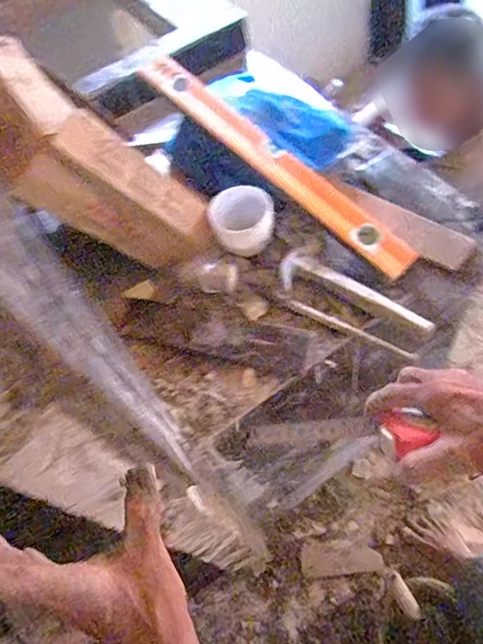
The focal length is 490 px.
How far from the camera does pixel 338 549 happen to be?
4.108 feet

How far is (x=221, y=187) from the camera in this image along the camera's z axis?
35.09 inches

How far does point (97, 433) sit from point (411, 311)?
1.670 feet

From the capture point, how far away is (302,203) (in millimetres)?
790

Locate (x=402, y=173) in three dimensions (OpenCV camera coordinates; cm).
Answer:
(28.0, -25.8, 85.4)

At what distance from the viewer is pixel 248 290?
774 mm

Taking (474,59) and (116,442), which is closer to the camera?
(116,442)

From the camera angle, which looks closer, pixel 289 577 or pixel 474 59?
pixel 474 59

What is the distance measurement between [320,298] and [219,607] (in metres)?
0.892

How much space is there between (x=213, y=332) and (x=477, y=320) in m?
1.140

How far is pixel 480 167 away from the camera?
3.887ft

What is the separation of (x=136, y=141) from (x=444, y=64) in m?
0.665

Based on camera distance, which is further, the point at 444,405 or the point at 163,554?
the point at 444,405

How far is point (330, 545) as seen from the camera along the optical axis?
1.255m

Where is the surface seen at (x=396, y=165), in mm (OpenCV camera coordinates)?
(275, -277, 867)

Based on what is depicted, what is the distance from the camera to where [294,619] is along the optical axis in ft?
3.909

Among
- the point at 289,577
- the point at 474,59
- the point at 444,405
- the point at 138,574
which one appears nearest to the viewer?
the point at 138,574

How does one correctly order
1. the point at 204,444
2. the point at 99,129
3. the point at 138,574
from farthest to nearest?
1. the point at 204,444
2. the point at 99,129
3. the point at 138,574

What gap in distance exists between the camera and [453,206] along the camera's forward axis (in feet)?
2.650

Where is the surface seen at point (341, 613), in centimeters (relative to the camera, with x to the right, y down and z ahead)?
(24.2, 70.0, 117.9)

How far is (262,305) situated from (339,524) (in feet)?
2.619

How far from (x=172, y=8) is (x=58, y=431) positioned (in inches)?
46.50

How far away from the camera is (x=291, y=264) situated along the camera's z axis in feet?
2.501
